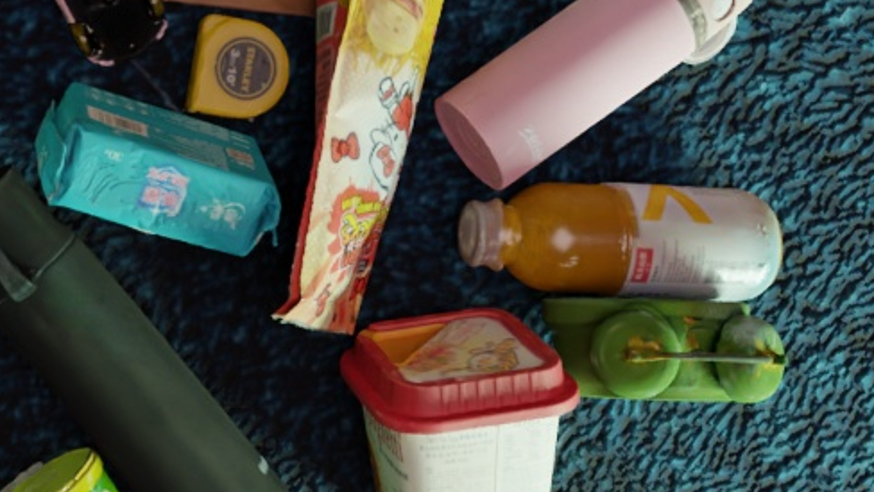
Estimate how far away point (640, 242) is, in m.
0.94
